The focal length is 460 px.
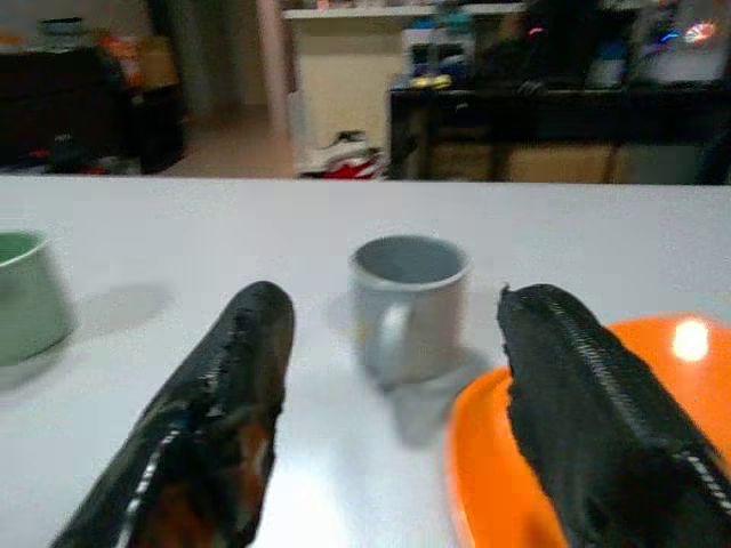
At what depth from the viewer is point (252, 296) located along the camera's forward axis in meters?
0.09

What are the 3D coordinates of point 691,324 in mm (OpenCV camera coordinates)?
(197, 33, 276)

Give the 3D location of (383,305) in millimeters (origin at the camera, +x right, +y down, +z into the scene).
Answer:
(13, 22, 295)

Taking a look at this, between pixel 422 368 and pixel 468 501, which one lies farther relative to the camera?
pixel 422 368

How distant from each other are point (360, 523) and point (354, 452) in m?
0.04

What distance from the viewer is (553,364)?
7.4 cm

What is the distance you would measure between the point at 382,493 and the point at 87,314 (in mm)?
319

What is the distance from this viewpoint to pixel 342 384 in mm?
321

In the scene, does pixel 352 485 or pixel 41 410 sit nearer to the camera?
pixel 352 485

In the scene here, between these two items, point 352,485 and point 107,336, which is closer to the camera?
point 352,485

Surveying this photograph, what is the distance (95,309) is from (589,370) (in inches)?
17.76

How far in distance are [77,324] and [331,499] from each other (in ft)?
0.95

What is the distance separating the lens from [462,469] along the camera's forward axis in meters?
0.22

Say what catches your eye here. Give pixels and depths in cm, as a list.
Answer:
- pale green cup [29, 295]: 34.7 cm

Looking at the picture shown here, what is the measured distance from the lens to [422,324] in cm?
30.8

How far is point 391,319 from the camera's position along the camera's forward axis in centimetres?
30.1

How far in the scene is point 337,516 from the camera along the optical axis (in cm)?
23.7

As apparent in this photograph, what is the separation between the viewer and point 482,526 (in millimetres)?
205
